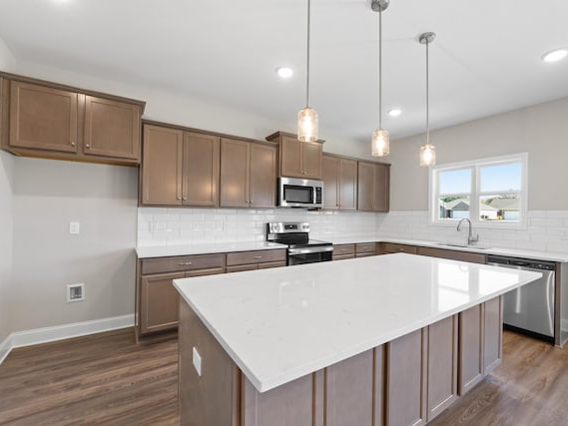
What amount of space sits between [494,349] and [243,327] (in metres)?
1.94

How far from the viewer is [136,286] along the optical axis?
2.98m

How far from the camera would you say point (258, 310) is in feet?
3.88

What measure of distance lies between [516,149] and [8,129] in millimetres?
5236

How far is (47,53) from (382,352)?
11.3 feet

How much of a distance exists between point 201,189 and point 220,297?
209 cm

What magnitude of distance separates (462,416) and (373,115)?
3374 millimetres

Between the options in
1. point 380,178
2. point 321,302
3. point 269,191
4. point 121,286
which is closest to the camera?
point 321,302

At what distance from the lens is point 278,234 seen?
4064 mm

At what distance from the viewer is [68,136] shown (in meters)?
2.52

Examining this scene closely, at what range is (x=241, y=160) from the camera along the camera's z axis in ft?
11.5

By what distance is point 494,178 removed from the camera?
3.72 m

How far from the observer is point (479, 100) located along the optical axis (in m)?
3.23

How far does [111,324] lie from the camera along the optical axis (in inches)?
120

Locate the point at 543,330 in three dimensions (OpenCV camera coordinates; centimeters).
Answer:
(263, 119, 277)

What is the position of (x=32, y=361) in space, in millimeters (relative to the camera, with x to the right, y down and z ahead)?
(-2082, 1234, 2416)

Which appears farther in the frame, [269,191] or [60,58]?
[269,191]

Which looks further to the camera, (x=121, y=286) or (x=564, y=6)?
(x=121, y=286)

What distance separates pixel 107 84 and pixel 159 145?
2.71 ft

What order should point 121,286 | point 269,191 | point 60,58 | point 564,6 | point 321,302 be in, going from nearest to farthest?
point 321,302, point 564,6, point 60,58, point 121,286, point 269,191

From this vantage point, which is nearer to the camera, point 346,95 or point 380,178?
point 346,95

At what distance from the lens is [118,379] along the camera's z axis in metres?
2.18

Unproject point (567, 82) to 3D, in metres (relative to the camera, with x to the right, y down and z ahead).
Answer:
(2.85, -1.31, 2.74)
